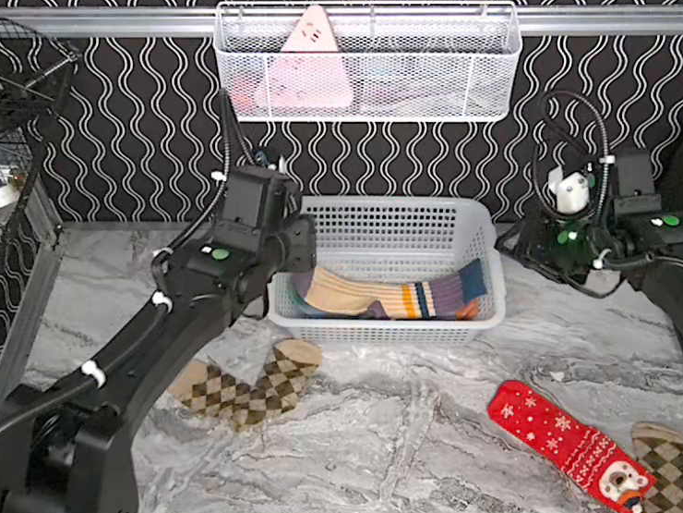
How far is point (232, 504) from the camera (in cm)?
91.6
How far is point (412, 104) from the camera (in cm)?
91.6
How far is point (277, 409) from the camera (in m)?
0.985
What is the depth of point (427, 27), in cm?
93.0
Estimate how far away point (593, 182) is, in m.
0.725
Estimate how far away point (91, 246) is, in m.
1.209
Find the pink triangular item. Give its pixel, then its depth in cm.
(310, 71), 87.8 cm
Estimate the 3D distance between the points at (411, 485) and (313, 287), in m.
0.351
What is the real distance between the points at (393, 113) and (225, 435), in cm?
50.3
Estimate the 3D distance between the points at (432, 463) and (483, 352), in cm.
20.6
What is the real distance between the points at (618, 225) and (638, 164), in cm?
8.2
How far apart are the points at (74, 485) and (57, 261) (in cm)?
80.0
